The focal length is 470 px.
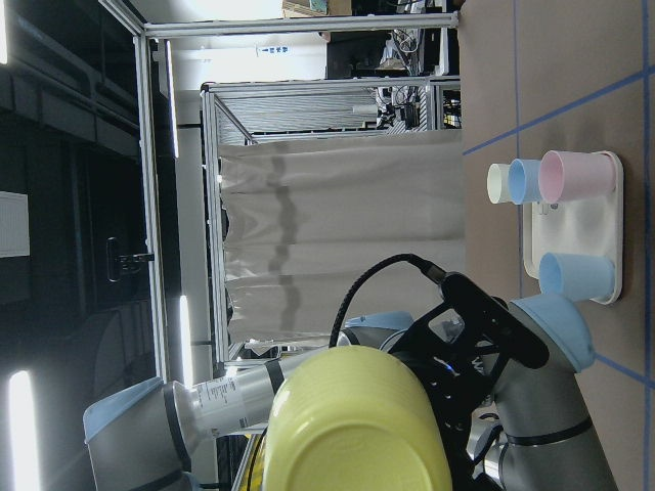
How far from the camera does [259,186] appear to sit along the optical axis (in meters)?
1.972

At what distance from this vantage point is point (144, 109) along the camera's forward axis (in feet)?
4.435

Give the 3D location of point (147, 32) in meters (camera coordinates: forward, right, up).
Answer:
(1.345, -0.514, 0.603)

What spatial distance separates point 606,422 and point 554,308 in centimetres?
39.8

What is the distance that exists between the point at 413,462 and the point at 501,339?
156 mm

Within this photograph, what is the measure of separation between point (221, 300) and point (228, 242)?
243 millimetres

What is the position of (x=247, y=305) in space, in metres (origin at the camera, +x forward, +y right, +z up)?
(2.012, -0.347, -0.261)

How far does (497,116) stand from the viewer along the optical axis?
3.601 ft

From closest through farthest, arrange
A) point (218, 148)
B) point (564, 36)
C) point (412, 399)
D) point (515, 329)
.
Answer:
point (412, 399) < point (515, 329) < point (564, 36) < point (218, 148)

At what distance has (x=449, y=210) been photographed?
6.438ft

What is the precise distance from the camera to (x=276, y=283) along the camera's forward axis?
78.56 inches

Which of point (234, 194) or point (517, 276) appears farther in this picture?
point (234, 194)

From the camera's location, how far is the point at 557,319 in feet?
1.428

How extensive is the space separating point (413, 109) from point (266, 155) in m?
0.722

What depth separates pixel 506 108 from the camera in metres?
1.046

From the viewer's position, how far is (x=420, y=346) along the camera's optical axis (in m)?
0.398

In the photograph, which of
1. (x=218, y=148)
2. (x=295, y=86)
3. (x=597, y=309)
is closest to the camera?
(x=597, y=309)

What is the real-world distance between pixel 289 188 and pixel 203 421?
140.3cm

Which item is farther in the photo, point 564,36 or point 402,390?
point 564,36

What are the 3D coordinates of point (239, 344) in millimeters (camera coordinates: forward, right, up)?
(2116, -397, -448)

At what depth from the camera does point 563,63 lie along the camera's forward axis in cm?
79.2

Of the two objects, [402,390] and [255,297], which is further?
[255,297]

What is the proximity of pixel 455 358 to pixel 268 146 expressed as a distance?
168.5 cm
